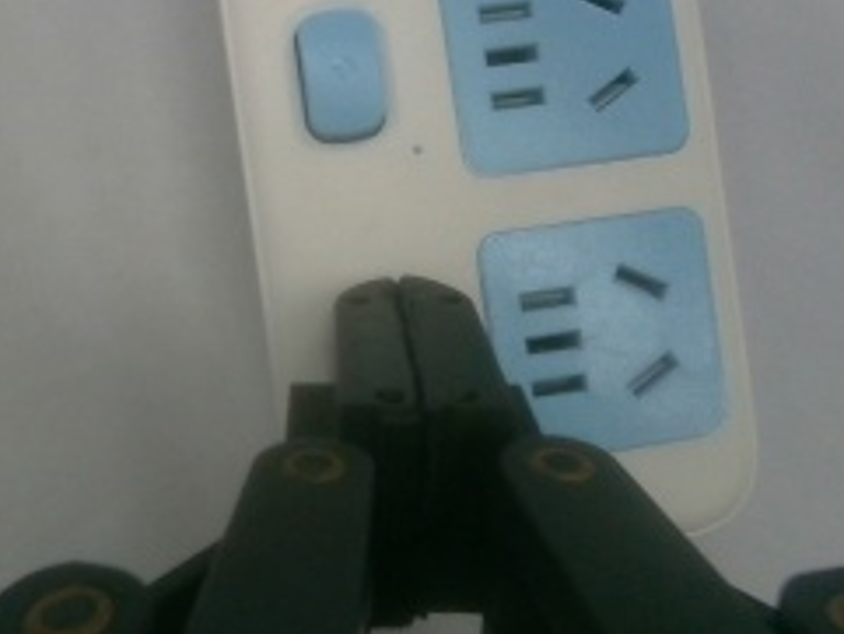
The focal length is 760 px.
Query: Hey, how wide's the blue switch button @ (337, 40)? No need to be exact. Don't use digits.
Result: One centimetre
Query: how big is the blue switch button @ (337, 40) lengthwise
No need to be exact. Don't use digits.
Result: Two centimetres
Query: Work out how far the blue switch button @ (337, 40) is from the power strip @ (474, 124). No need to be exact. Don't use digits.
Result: Two centimetres
